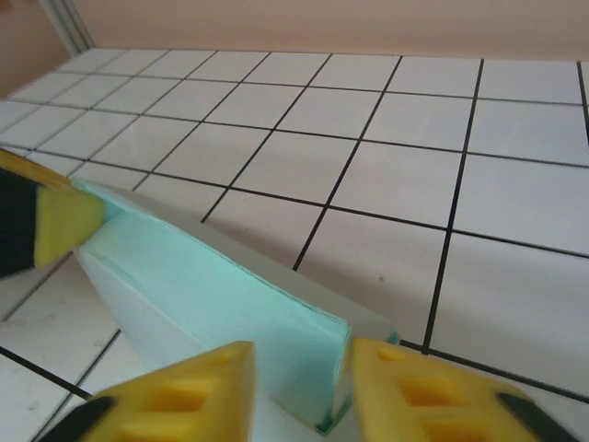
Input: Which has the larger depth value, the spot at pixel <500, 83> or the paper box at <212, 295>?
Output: The spot at pixel <500, 83>.
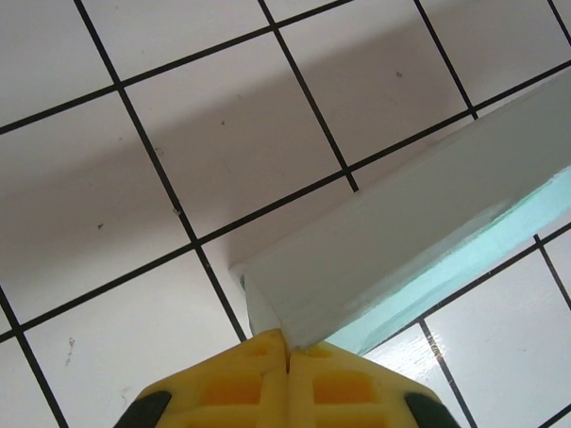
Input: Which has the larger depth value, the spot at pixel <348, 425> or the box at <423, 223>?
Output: The box at <423, 223>.
